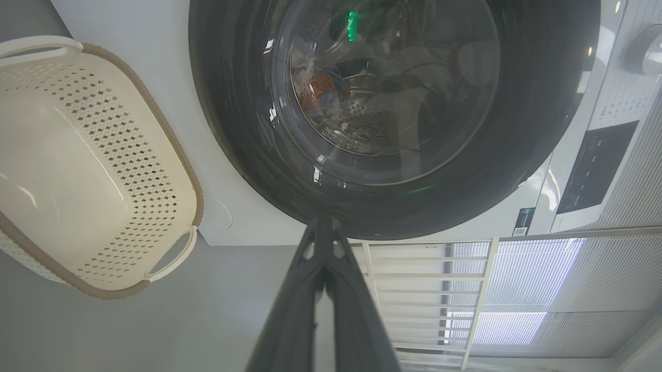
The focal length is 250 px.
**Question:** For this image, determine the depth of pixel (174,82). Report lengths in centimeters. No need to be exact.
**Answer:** approximately 37 cm

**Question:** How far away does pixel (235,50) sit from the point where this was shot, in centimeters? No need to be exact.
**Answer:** approximately 31 cm

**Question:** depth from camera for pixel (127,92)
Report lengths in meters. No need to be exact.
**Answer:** approximately 0.35 m

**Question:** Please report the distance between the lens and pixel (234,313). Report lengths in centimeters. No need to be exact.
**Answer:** approximately 69 cm

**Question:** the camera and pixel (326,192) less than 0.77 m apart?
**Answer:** yes

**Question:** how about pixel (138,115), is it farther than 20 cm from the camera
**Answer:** yes

